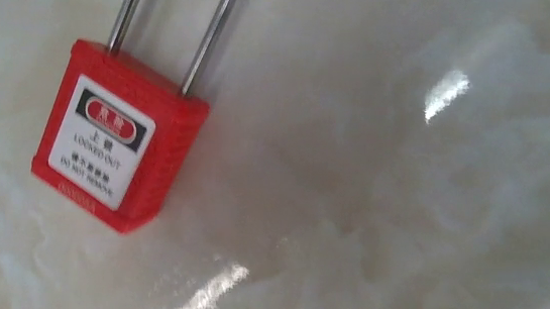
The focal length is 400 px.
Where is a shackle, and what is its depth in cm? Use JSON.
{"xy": [118, 39], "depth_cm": 12.6}
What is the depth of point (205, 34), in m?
0.120
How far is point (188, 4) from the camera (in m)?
0.120
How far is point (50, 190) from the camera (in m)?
0.149
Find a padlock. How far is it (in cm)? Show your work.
Location: (120, 133)
Opposite edges: (70, 58), (209, 107)
Size in pixels = √((209 − 70)² + (107 − 58)²) = 147 px
Real size ≈ 4.1 cm
Distance = focal length × real size ÷ size in pixels = 400 × 4.1 ÷ 147 = 11.2 cm
